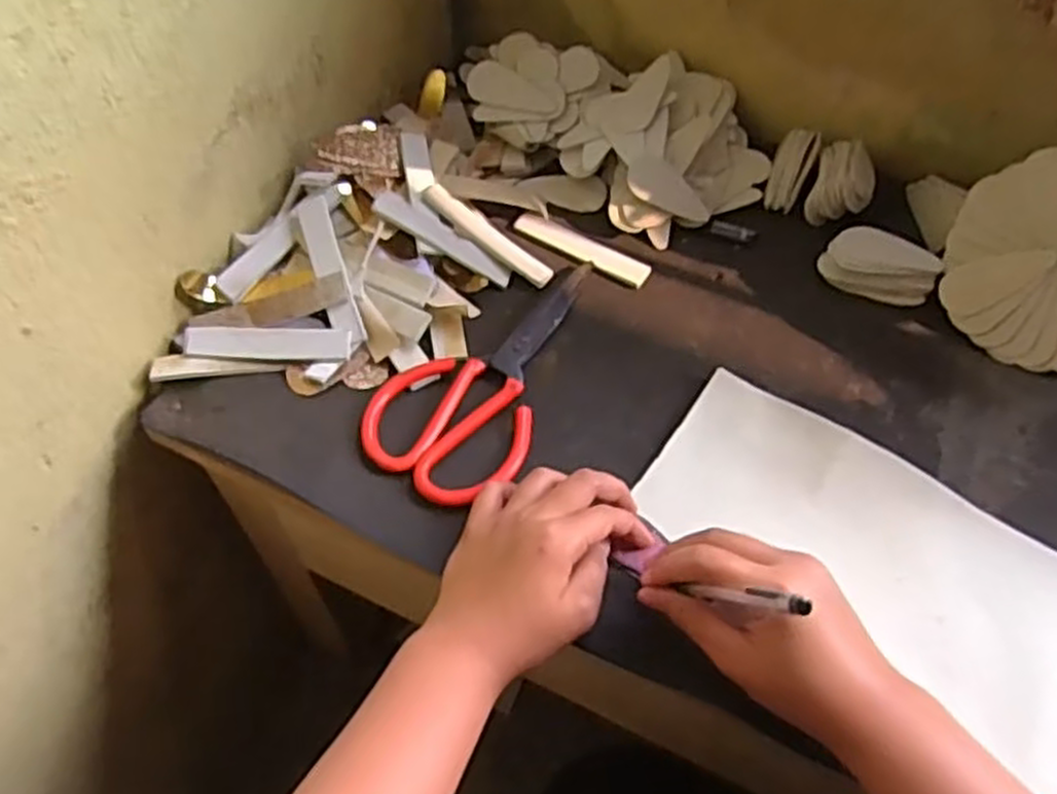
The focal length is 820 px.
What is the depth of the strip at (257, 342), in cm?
53.1
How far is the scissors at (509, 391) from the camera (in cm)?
53.0
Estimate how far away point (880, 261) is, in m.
0.56
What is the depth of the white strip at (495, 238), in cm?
57.8
